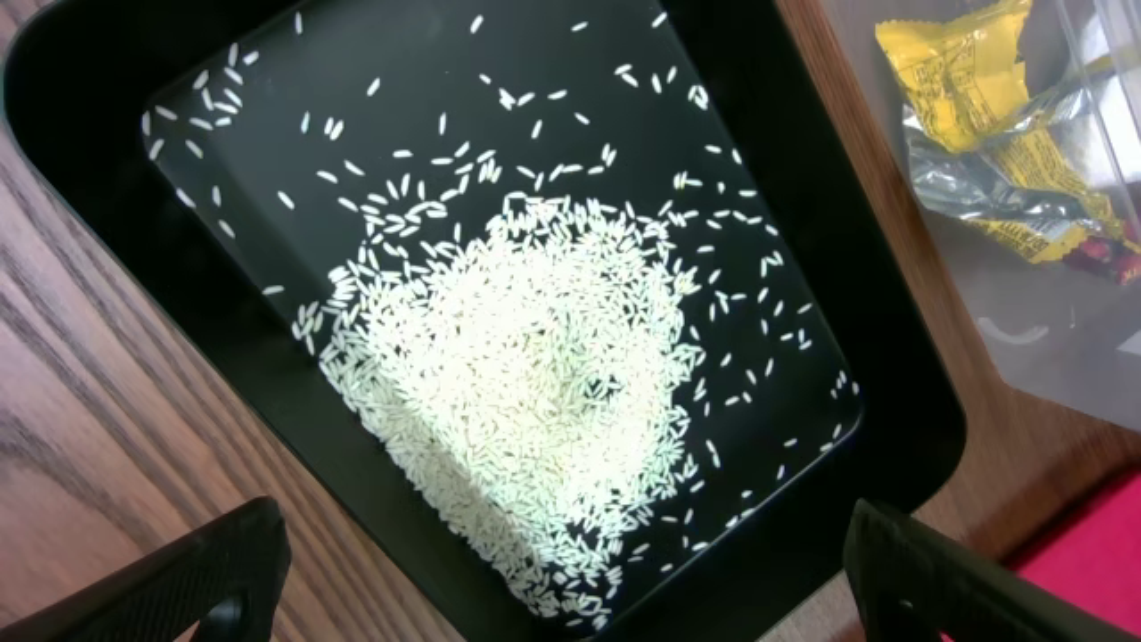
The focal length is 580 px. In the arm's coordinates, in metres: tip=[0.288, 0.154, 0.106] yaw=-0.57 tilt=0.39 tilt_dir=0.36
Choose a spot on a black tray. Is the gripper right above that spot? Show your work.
Black tray: pixel (145, 41)
Where the gripper would land: (491, 371)
Error right in the picture: about -0.092 m
Error up in the picture: about 0.098 m
Picture right, in the arm's axes = (cos(yaw), sin(yaw)) = (cos(-0.57), sin(-0.57)) = (0.842, -0.540)
Picture up, in the arm's axes = (-sin(yaw), cos(yaw)) = (0.540, 0.842)
Move = error right * picture right + error up * picture up = -0.092 * (0.842, -0.540) + 0.098 * (0.540, 0.842) = (-0.025, 0.132) m
Target = tip + move = (0.288, 0.154) + (-0.025, 0.132) = (0.263, 0.286) m
Distance to move = sqrt((-0.025)^2 + 0.132^2) = 0.134 m
Lined up (within 0.02 m)? 0.134 >= 0.02, so no
